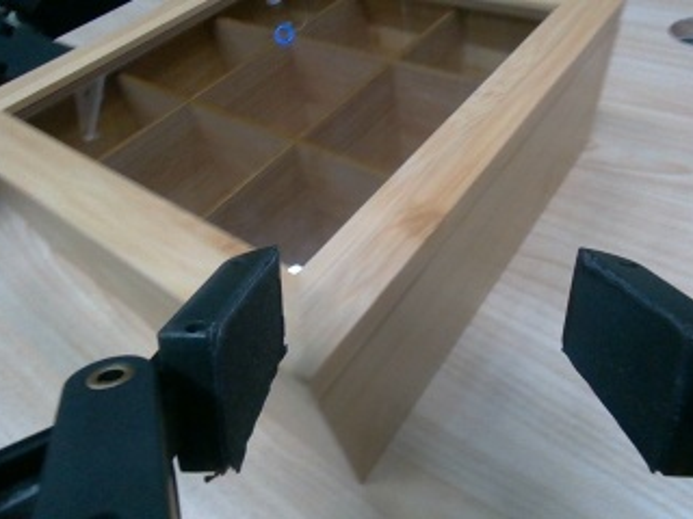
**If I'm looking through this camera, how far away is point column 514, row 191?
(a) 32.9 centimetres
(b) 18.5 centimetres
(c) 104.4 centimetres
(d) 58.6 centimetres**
b

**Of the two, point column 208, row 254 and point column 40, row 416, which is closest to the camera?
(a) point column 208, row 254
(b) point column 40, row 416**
a

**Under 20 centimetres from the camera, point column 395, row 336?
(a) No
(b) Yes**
b

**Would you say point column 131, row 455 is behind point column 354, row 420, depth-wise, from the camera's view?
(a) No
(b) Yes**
a

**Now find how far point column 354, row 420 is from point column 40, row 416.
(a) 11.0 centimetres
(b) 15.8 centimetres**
b

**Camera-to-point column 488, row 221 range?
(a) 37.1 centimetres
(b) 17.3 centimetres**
b

